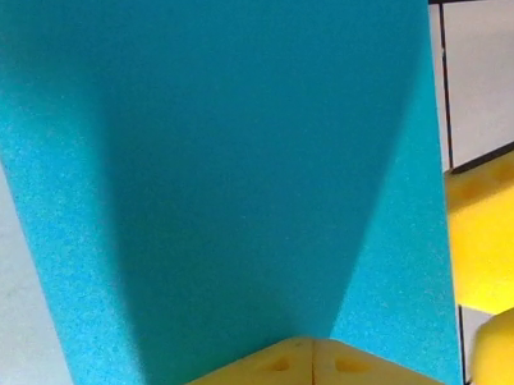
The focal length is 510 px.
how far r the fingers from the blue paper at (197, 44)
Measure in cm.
Distance from the claw tips to the blue paper at (197, 44) is estimated at 6.0 centimetres.
